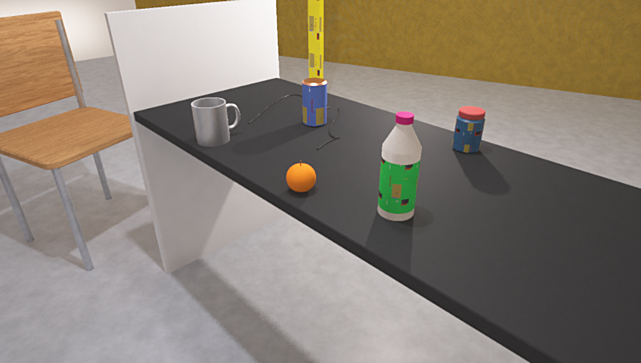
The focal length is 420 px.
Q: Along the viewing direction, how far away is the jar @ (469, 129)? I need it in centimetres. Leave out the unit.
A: 97.8
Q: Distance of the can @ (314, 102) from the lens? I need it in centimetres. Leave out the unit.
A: 112.4
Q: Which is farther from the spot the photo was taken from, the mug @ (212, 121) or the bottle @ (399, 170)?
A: mug
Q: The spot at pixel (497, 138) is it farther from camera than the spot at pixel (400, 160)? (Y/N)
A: Y.
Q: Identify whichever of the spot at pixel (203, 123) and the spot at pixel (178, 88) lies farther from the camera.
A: spot at pixel (178, 88)
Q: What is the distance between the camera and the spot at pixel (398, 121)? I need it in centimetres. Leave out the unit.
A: 69.7
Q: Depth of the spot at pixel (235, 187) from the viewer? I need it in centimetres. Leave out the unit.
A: 165.8
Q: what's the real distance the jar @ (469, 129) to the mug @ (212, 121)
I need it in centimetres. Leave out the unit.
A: 60.6
